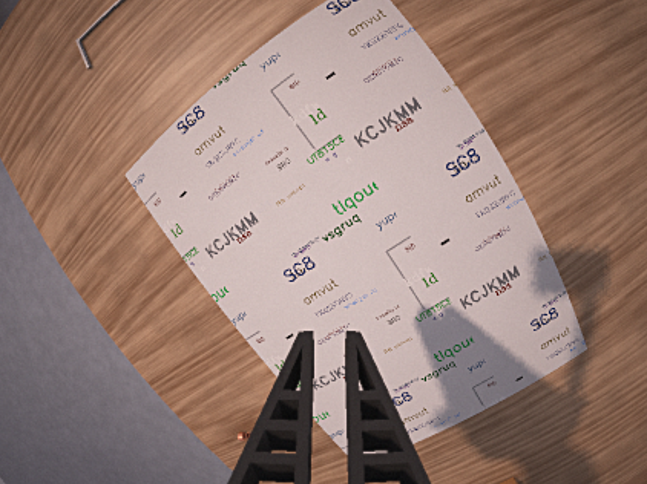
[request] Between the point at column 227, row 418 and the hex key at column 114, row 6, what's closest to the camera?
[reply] The hex key at column 114, row 6 is closest.
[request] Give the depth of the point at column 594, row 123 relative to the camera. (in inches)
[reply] Around 7.3 inches.
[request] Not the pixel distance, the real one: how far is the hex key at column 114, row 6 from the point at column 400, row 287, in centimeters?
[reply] 29.0 centimeters
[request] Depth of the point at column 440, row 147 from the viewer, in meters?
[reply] Maybe 0.206 meters.
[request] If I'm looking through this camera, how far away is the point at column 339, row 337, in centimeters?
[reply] The camera is 24.3 centimeters from the point at column 339, row 337.
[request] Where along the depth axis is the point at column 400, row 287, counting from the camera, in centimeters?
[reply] That's 22.9 centimeters.
